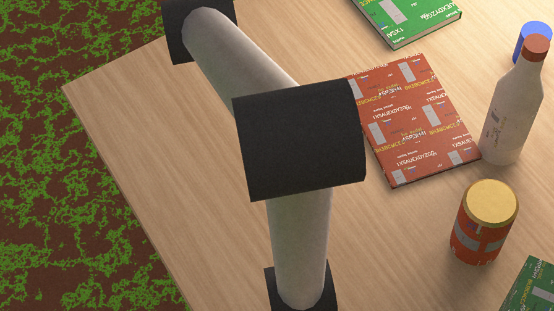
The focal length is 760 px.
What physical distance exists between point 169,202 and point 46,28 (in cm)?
161.0

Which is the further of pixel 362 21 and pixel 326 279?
pixel 362 21

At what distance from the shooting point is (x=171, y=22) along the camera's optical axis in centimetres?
73.7

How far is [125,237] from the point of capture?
206.6 cm

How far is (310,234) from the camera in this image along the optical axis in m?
0.569

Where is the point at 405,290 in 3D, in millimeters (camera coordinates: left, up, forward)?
(-165, -175, 978)

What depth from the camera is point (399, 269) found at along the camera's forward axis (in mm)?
994

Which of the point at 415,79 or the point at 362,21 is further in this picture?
the point at 362,21

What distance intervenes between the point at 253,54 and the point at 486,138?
1.850 ft

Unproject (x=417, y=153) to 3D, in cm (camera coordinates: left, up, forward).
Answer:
(-19.8, 0.3, 107.3)

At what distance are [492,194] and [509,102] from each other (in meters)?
0.125

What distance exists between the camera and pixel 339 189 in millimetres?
1062

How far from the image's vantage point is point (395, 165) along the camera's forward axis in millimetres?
1065

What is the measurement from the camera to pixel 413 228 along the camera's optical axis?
3.359ft

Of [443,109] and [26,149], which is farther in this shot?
[26,149]

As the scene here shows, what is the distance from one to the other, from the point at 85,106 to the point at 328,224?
0.674 metres

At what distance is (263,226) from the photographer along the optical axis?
103.8cm
